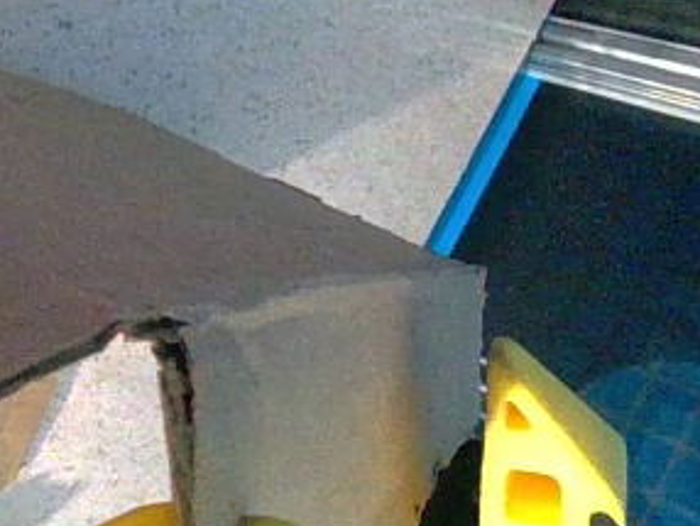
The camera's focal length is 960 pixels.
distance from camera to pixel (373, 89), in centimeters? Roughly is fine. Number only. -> 57
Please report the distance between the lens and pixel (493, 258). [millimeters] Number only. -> 770
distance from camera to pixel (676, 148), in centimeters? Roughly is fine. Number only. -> 75
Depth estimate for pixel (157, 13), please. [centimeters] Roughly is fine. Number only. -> 40
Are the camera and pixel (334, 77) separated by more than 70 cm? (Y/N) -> N
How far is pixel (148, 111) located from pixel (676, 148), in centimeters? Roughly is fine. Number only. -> 47
